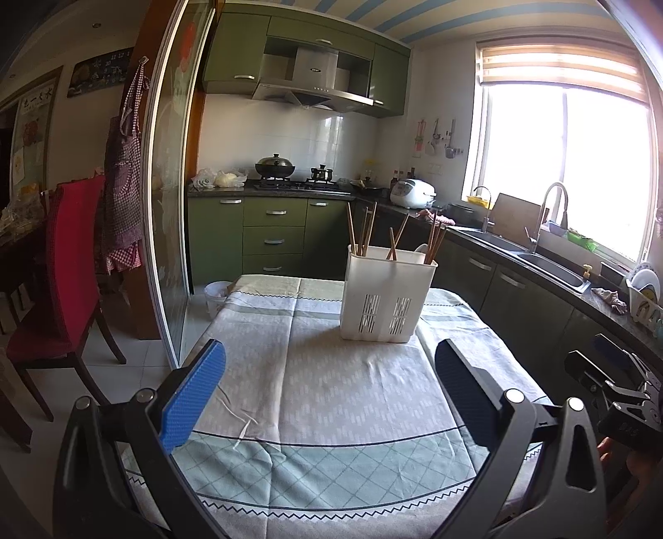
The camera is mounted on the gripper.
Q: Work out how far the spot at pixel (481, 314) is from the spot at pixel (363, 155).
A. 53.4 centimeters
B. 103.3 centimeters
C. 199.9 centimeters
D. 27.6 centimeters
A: C.
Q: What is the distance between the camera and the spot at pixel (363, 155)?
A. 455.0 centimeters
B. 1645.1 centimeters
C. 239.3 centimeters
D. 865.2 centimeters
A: C.
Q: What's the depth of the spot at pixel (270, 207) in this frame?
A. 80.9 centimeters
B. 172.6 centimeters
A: B.
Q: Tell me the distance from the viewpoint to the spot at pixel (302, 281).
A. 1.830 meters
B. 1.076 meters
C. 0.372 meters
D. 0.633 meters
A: D.
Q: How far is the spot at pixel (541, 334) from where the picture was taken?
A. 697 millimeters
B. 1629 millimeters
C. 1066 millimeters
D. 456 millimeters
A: A.
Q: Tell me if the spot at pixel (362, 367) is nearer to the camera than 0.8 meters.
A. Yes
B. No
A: A.
